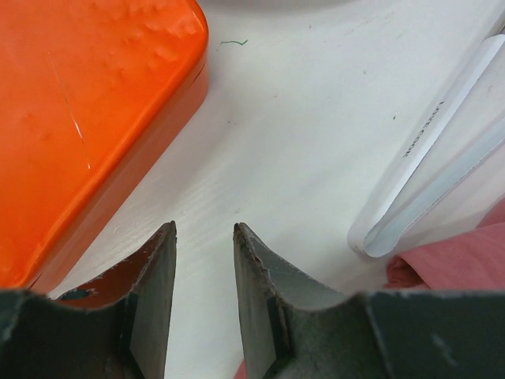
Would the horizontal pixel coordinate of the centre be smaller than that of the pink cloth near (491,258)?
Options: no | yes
yes

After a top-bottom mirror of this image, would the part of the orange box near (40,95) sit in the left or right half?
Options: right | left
left

